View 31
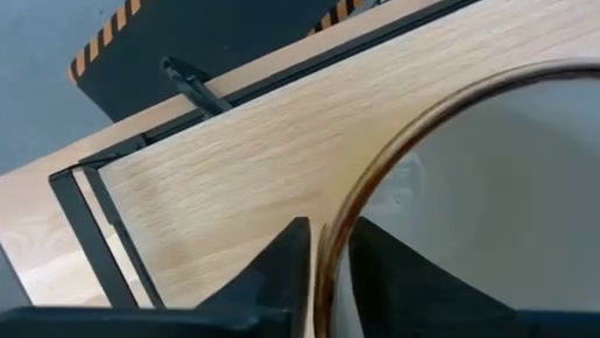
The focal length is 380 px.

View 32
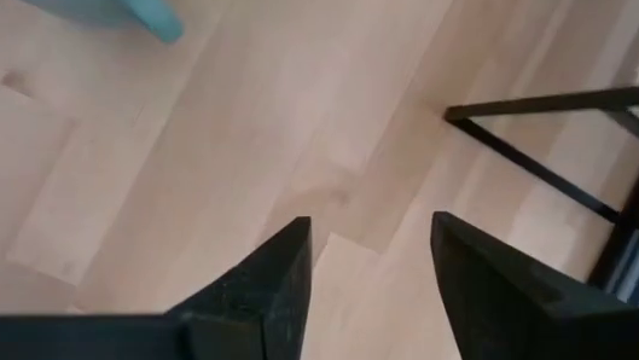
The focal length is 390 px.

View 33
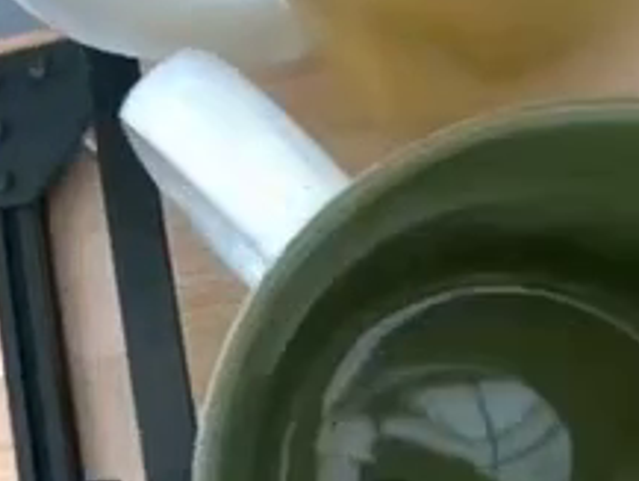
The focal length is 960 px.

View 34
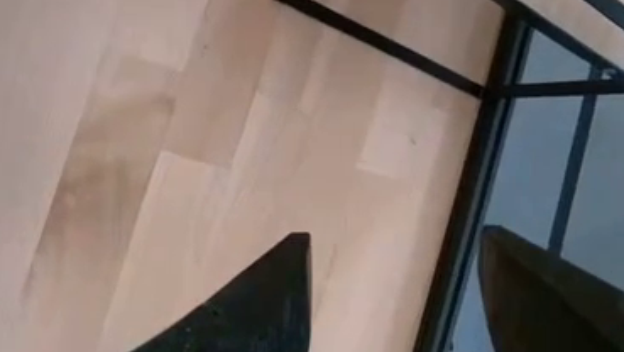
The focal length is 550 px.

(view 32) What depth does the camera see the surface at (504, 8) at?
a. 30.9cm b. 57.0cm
a.
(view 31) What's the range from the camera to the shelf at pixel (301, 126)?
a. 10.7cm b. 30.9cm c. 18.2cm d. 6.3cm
c.
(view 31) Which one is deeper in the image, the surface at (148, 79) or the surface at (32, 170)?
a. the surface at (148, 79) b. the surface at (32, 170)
a.
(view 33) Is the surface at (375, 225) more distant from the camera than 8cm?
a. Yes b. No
a.
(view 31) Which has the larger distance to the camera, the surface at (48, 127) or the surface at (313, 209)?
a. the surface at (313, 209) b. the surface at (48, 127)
b.
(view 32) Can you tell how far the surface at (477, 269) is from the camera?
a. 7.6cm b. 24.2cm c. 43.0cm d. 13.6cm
a.
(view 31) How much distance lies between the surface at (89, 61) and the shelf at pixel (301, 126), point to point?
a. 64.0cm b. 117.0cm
b.
